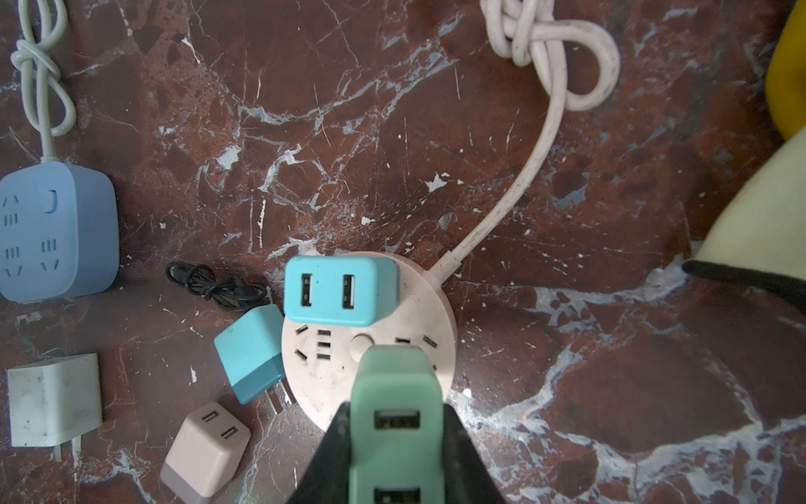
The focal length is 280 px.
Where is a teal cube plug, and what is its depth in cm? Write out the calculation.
Position in the image: (247, 343)
Edges: (242, 316), (271, 386)
Apparent span = sqrt((271 - 242)^2 + (386 - 316)^2) = 76 px
Physical span ≈ 4.5 cm
Depth = focal length * physical span / apparent span = 280 * 4.5 / 76 = 16.6 cm
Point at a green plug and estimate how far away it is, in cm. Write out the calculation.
Position in the image: (396, 400)
Edges: (349, 424), (443, 424)
Apparent span = 443 - 349 = 94 px
Physical span ≈ 2.6 cm
Depth = focal length * physical span / apparent span = 280 * 2.6 / 94 = 7.7 cm
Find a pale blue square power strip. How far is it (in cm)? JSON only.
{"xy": [57, 198], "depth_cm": 21.4}
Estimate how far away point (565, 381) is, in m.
0.159
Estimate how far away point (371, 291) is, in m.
0.109
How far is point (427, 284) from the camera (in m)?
0.149
